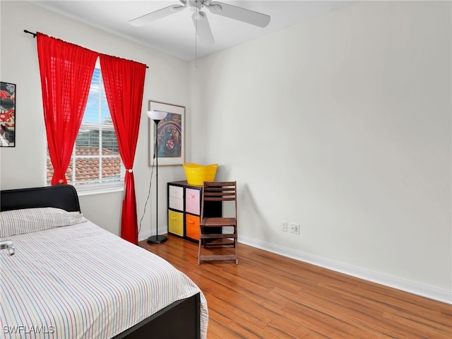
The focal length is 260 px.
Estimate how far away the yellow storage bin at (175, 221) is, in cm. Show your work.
Opposite edges: (176, 211), (176, 235)
Actual span ≈ 35.1 cm
Apparent span = 235 − 211 = 24 px
Distance from the camera = focal length × actual span ÷ apparent span = 260 × 35.1 ÷ 24 = 380.2 cm
